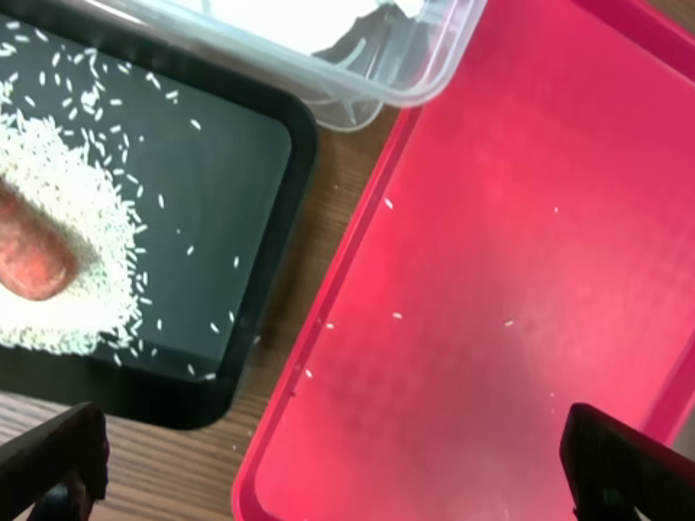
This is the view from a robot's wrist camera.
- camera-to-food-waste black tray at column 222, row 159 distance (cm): 26.3
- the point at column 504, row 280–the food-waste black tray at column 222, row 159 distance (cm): 19.6
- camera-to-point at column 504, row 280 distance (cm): 31.5
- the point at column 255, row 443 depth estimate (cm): 30.3
